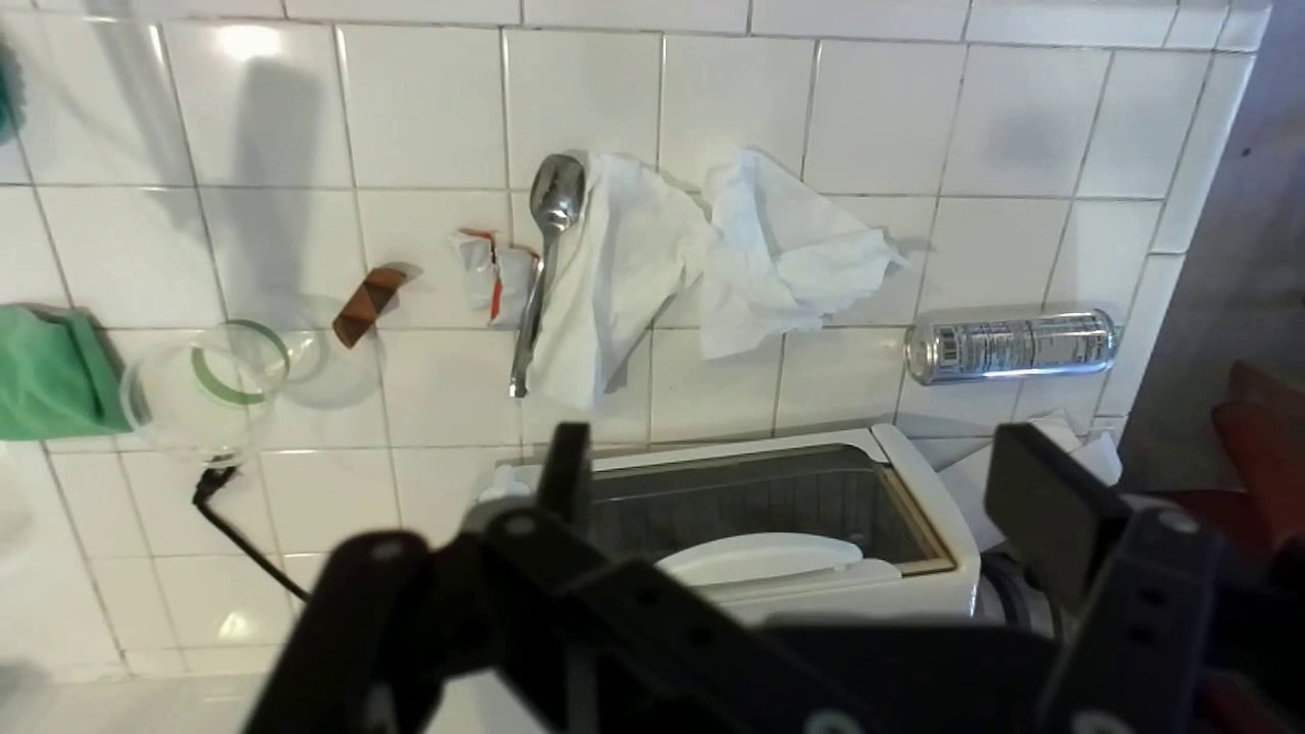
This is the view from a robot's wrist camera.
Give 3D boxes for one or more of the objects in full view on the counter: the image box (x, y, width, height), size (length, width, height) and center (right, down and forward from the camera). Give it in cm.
- clear plastic cup: [120, 321, 170, 147], [15.9, 11.2, 4.9], [-35.9, 2.2, 58.9] cm
- brown wrapper: [332, 267, 76, 82], [6.5, 2.5, 2.6], [-22.1, -4.9, 58.1] cm

